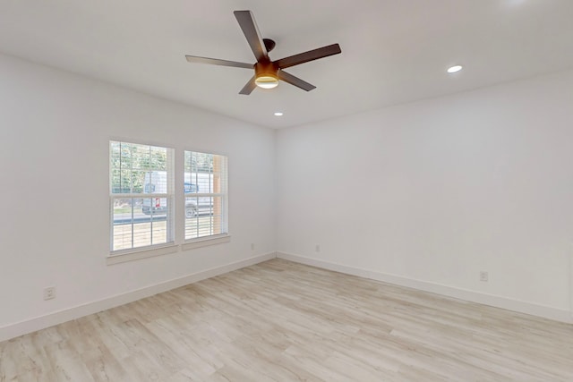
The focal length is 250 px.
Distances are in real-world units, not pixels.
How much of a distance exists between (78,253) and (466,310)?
4.59 meters

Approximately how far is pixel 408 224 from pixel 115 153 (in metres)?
4.17

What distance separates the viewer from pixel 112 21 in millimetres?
2004

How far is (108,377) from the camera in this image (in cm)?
197

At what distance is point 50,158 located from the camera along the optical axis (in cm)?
275

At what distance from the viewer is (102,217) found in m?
3.10

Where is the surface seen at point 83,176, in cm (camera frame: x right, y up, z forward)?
(-236, 17, 296)

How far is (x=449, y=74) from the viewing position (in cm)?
288

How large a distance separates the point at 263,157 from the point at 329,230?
1.99 m

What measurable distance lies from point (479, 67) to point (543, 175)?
145 centimetres

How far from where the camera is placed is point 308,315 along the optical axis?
295cm

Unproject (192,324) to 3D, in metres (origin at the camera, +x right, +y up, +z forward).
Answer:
(-1.01, -1.44, 2.75)

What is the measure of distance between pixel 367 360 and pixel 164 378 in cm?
164

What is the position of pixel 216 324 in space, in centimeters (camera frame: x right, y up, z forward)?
(-76, -144, 275)

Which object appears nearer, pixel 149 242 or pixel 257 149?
pixel 149 242

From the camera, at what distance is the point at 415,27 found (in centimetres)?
206

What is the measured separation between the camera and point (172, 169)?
3.80 meters

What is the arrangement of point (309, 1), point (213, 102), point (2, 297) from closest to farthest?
point (309, 1)
point (2, 297)
point (213, 102)

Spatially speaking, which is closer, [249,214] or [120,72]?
[120,72]

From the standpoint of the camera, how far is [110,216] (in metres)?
3.19

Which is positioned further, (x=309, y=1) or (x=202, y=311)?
(x=202, y=311)

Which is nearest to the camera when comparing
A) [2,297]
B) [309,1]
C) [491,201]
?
[309,1]

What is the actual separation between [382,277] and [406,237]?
2.50 feet
